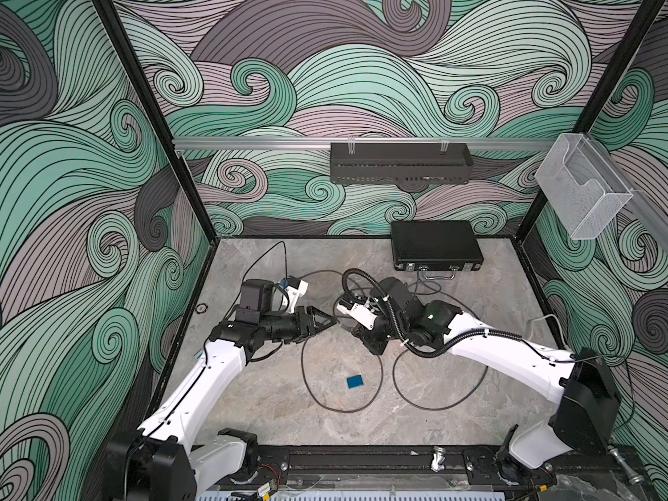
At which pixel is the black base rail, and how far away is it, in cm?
(381, 465), 76.2 cm
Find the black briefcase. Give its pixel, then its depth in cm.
(408, 238), 122.5 cm
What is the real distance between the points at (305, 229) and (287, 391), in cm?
60.3
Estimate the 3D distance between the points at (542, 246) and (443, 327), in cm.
81.1
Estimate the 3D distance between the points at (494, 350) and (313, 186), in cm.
82.4
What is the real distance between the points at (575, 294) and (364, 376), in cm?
68.6
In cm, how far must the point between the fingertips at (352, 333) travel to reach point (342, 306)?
11.8
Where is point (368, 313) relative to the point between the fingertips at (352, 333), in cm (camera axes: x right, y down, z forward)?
3.3, -6.4, -9.7
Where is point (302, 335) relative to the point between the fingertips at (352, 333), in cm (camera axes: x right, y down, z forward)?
-10.5, -1.9, -11.1
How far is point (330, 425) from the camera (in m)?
0.812
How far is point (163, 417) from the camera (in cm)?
43.2
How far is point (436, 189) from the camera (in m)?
1.128
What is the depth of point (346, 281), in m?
0.629
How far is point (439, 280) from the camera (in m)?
1.110
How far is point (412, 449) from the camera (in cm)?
77.8
